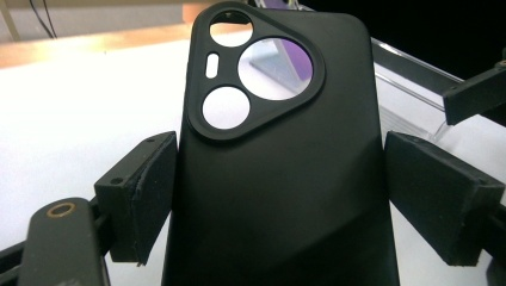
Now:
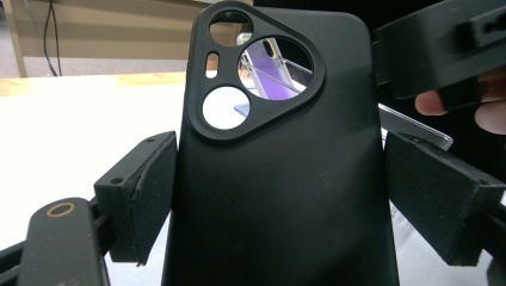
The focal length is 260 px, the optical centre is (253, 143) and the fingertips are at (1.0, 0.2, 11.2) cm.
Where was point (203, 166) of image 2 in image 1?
[272, 161]
